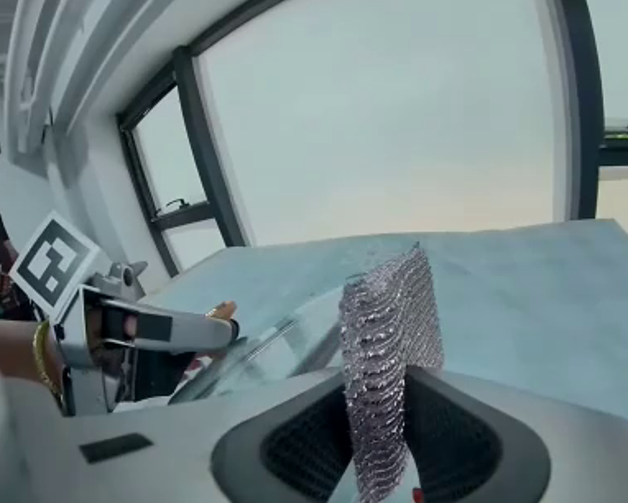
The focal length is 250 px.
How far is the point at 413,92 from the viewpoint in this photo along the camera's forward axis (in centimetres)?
77.0

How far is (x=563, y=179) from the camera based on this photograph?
59.1 centimetres

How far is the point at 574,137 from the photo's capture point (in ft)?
1.56

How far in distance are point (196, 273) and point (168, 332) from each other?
2.571 ft

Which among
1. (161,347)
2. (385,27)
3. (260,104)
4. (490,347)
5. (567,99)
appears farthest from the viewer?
(260,104)

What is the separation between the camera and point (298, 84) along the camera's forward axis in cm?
99.1

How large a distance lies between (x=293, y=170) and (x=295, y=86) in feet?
1.26

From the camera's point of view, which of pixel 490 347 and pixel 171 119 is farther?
pixel 171 119

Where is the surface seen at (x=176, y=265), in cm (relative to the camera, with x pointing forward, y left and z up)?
(212.8, 119.0, -12.1)

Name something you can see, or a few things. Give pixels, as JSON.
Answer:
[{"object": "metal mesh scrubber", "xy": [388, 323]}]

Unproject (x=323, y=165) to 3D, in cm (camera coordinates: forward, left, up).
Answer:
(109.2, -3.1, 38.8)

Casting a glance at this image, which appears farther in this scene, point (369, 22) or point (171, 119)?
point (171, 119)

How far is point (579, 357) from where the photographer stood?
0.538ft

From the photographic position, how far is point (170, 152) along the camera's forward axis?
158.4cm

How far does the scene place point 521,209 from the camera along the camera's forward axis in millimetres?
724

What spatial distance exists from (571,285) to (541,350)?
0.536 ft

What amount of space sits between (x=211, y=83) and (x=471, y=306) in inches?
62.66

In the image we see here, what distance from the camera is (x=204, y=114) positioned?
1.30 metres
